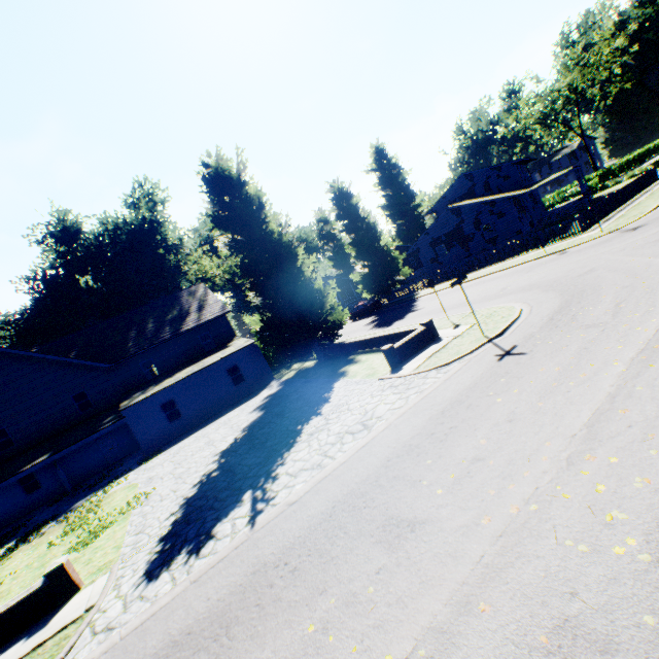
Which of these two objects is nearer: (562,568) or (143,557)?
(562,568)

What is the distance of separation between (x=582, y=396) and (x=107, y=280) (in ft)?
143

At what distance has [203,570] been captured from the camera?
6.80 m

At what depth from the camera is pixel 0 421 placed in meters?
22.9

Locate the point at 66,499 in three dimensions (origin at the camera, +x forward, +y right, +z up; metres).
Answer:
(20.69, -16.52, -10.70)

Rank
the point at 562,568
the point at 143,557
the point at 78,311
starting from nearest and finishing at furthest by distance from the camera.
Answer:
1. the point at 562,568
2. the point at 143,557
3. the point at 78,311

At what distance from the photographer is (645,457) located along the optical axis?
4484 mm

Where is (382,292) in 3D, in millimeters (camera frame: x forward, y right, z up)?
(39469, 6352, 4379)

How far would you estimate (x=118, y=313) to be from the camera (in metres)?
34.7

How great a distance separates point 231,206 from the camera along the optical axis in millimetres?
21609

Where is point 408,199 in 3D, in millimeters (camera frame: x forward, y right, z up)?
(60625, 14493, 23966)

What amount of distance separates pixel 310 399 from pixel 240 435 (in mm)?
3695

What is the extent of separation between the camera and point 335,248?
2675 inches

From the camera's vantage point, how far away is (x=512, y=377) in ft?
27.2

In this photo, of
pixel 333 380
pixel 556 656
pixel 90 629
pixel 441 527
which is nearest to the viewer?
pixel 556 656

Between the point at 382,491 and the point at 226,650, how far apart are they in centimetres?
339

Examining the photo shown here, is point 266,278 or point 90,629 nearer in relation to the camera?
point 90,629

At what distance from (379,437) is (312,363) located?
642 inches

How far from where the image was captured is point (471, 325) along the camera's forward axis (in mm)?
13969

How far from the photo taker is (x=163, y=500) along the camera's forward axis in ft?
39.5

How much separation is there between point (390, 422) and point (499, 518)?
450cm

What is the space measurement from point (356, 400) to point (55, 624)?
9.57 metres

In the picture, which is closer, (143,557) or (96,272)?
(143,557)
